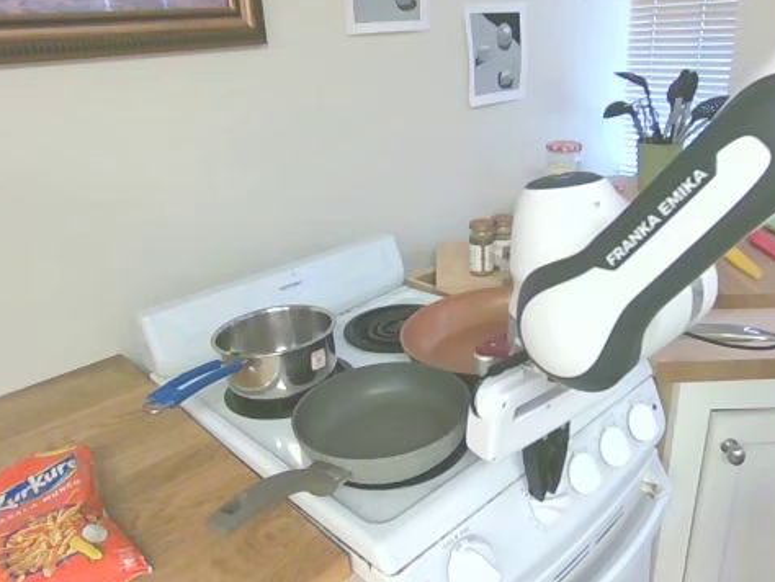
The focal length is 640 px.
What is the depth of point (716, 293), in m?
0.51
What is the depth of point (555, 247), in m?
0.54
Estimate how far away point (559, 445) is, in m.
0.67
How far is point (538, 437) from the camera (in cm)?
63.9
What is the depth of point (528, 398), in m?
0.60
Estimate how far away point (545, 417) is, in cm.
62.3
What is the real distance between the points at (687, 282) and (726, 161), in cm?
7.7
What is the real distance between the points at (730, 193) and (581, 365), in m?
0.15
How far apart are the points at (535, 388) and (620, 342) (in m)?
0.18
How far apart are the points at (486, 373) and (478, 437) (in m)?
0.07
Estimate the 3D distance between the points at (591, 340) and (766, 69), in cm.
19.1
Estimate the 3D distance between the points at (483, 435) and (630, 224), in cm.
26.3
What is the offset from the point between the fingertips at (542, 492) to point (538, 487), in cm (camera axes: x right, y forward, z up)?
-0.7, -1.6, 1.0
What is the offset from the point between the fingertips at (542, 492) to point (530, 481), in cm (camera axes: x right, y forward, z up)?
-1.4, -0.8, 1.5
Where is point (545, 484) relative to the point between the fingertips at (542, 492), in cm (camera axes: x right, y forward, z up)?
-0.1, -2.3, 1.6
